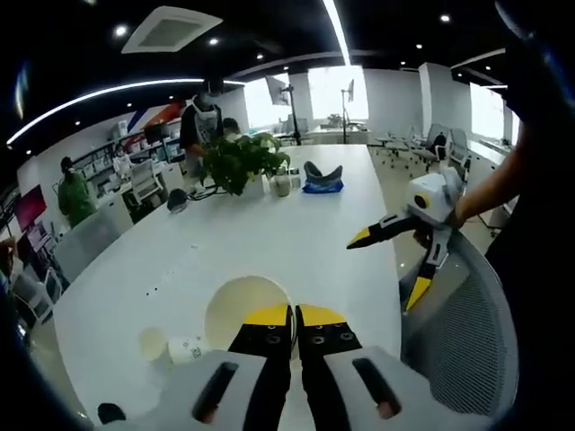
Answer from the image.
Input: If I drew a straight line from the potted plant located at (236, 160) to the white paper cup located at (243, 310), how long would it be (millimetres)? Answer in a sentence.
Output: Taking depth into account, the potted plant located at (236, 160) and the white paper cup located at (243, 310) are 641 millimetres apart.
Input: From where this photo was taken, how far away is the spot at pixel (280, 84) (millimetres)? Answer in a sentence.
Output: From the lens, the spot at pixel (280, 84) is about 1901 millimetres away.
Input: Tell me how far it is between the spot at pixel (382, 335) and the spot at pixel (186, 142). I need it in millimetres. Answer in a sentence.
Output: The vector from the spot at pixel (382, 335) to the spot at pixel (186, 142) has a length of 1700 millimetres.
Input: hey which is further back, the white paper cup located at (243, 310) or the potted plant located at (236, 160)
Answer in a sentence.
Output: As for the white paper cup located at (243, 310) and the potted plant located at (236, 160), the farther away is the potted plant.
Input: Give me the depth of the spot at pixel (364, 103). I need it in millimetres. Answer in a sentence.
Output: In camera coordinates, the spot at pixel (364, 103) has a depth of 4489 millimetres.
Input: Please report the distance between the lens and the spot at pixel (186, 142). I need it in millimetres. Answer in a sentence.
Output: The photo places the spot at pixel (186, 142) at a depth of 1329 millimetres.
